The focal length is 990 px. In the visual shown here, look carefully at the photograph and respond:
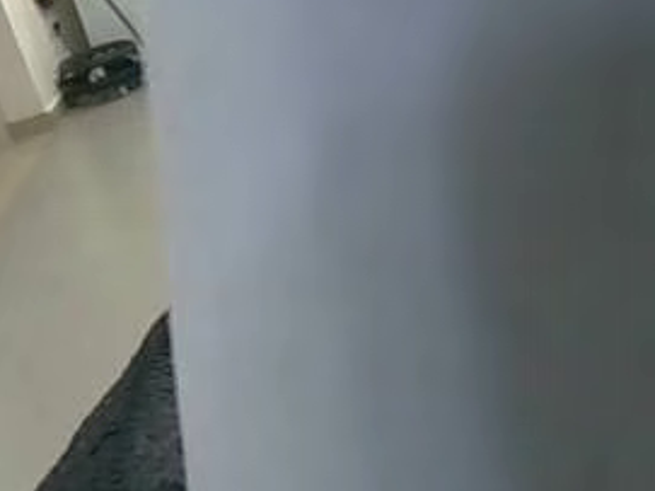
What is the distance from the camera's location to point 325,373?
63 millimetres

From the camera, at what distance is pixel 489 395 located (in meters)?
0.061

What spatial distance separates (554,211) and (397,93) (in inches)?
0.44

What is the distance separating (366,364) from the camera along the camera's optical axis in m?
0.062

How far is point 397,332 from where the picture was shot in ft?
0.198

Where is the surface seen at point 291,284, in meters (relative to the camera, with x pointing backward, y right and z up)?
(-0.062, -0.002, -0.002)

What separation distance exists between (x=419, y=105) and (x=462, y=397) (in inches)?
0.73

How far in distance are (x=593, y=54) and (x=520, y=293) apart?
0.048ft

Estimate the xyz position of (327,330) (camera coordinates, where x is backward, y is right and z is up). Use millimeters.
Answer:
(-62, 0, -5)

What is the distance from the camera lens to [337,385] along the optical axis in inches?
2.47

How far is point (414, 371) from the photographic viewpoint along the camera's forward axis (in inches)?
2.40

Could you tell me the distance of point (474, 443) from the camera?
6.2 centimetres

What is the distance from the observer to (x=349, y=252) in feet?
0.194

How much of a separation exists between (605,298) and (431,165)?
0.042 ft

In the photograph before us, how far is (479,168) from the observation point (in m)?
0.055

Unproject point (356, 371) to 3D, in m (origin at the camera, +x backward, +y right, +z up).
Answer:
(-0.062, 0.002, -0.008)
